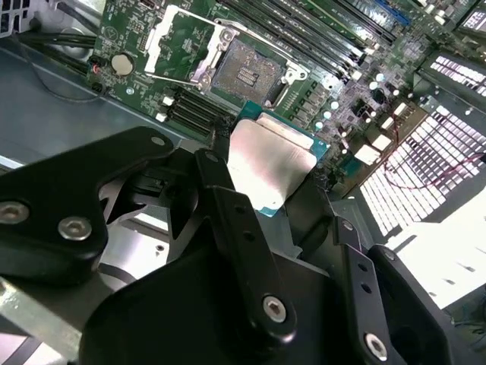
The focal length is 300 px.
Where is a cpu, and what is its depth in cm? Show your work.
Location: (269, 163)
Edges: (231, 132), (299, 186)
Span in the image = sqrt((299 - 231)^2 + (186 - 132)^2) = 87 px
True span ≈ 4.4 cm
Distance = focal length * true span / span in the image = 300 * 4.4 / 87 = 15.2 cm
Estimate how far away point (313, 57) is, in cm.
29.0
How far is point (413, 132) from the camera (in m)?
0.296
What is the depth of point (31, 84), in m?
0.271
